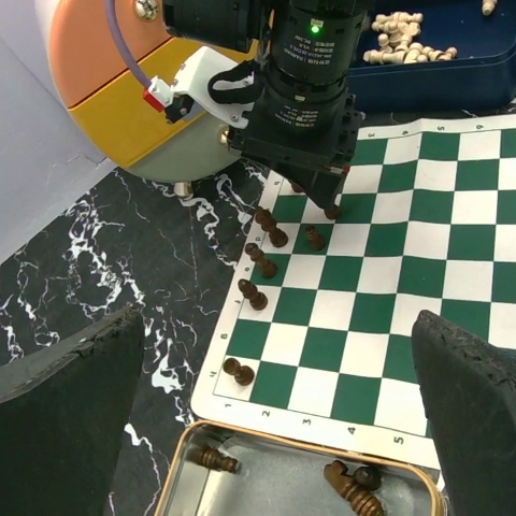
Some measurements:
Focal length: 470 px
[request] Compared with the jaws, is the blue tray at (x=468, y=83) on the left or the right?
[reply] right
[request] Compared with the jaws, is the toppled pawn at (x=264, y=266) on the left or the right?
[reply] left
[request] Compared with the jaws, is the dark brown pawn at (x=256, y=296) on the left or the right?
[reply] left
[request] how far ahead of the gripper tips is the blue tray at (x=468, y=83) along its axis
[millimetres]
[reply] about 339 mm
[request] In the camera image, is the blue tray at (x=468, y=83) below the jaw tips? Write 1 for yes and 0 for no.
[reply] 0
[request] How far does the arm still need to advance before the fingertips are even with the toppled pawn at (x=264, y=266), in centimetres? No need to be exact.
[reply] about 20 cm
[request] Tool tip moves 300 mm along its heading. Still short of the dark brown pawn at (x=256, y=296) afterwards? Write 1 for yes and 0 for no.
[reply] 0
